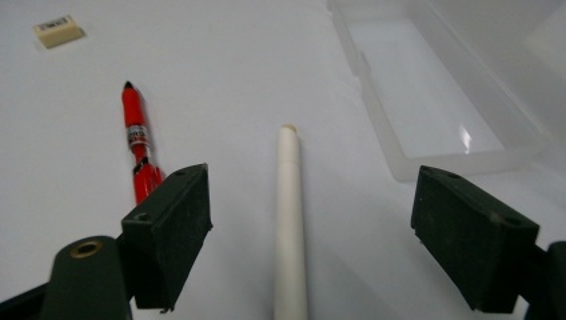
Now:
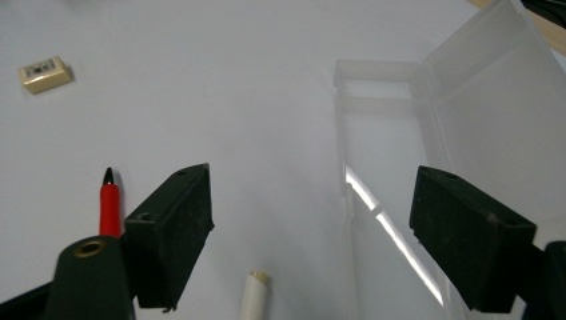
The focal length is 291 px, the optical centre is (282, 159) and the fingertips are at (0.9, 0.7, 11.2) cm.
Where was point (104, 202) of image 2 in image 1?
[127, 102]
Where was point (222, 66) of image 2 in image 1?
[224, 9]
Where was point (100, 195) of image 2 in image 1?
[122, 99]
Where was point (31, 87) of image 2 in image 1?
[45, 40]
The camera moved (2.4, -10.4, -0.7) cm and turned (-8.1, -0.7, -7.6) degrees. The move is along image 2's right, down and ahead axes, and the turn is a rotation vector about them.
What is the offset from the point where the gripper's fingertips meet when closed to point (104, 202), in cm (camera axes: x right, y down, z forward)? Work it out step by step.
Match in image 1: (127, 102)
Lens distortion: small
Without the rotation = (127, 102) rotated by (8.1, 0.7, 7.6) degrees = (137, 37)
Parallax in y = 37 - 202 = -165 px
Pixels from centre = 37 - 159 = -122 px
Depth = (focal length · move down - pixels from centre · move ahead) / parallax = (291 · (-10.4) - (-122) · (-0.7)) / (-165) = (-3026.4 - 85.4) / (-165) = -3111.8 / (-165) = 18.9 cm
Right of the camera = (x - centre x) · depth / focal length = (104 - 282) · 18.9 / 291 = -11.6 cm
Down from the camera = (y - centre y) · depth / focal length = (202 - 159) · 18.9 / 291 = 2.8 cm
From the fingertips = (right, down, depth) - fingertips = (-11.6, 2.8, 18.9) - (0.9, 0.7, 11.2) = (-12.5, 2.1, 7.7) cm
Between the fingers? no
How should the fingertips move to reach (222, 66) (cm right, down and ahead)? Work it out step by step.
Match in image 1: (224, 9)
Lens distortion: small
Without the rotation = (224, 9) rotated by (8.1, 0.7, 7.6) degrees = (248, -54)
Parallax in y = -54 - 66 = -120 px
Pixels from centre = -54 - 159 = -213 px
Depth = (focal length · move down - pixels from centre · move ahead) / parallax = (291 · (-10.4) - (-213) · (-0.7)) / (-120) = (-3026.4 - 149.1) / (-120) = -3175.5 / (-120) = 26.5 cm
Right of the camera = (x - centre x) · depth / focal length = (222 - 282) · 26.5 / 291 = -5.5 cm
Down from the camera = (y - centre y) · depth / focal length = (66 - 159) · 26.5 / 291 = -8.5 cm
From the fingertips = (right, down, depth) - fingertips = (-5.5, -8.5, 26.5) - (0.9, 0.7, 11.2) = (-6.4, -9.2, 15.3) cm
Between the fingers? no
